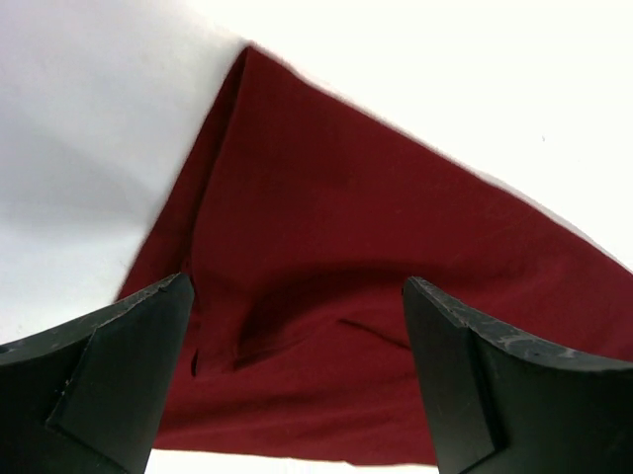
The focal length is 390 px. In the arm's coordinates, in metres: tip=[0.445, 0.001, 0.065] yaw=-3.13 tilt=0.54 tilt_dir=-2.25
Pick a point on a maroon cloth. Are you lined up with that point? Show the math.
Maroon cloth: pixel (304, 209)
Where the gripper would land: (265, 235)
Offset right in the image ≈ 0.020 m
Offset up in the image ≈ 0.011 m
Image right, in the arm's axes = (cos(yaw), sin(yaw)) = (cos(-3.13), sin(-3.13)) = (-1.000, -0.012)
Image up, in the arm's axes = (-sin(yaw), cos(yaw)) = (0.012, -1.000)
Move = offset right × image right + offset up × image up = 0.020 × (-1.000, -0.012) + 0.011 × (0.012, -1.000) = (-0.020, -0.011) m
Goal = tip + move = (0.445, 0.001) + (-0.020, -0.011) = (0.425, -0.010) m
Distance to move = √((-0.020)² + (-0.011)²) = 0.023 m
Lined up (within 0.02 m)? 0.023 ≥ 0.02, so no
